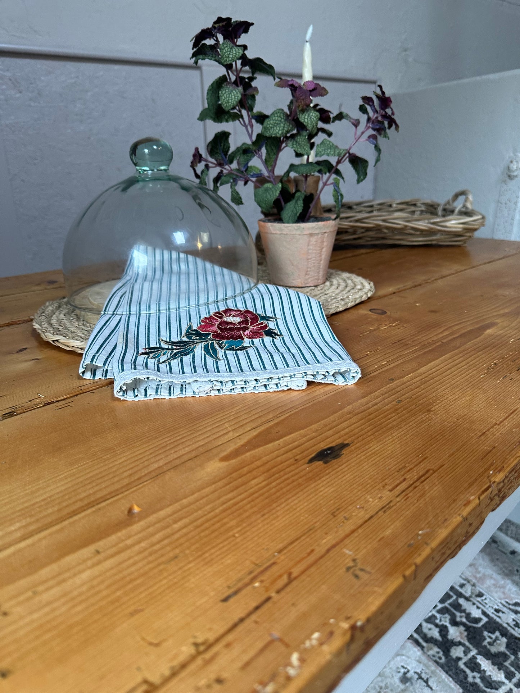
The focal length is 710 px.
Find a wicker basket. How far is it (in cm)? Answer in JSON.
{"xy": [407, 222], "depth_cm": 113.6}
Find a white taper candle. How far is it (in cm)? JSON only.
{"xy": [307, 68], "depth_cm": 88.6}
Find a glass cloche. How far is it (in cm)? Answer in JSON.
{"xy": [152, 228], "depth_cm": 80.7}
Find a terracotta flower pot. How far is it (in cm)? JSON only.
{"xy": [297, 250], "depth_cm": 89.4}
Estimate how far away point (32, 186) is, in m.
1.493
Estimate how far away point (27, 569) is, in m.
0.470
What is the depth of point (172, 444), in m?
0.570
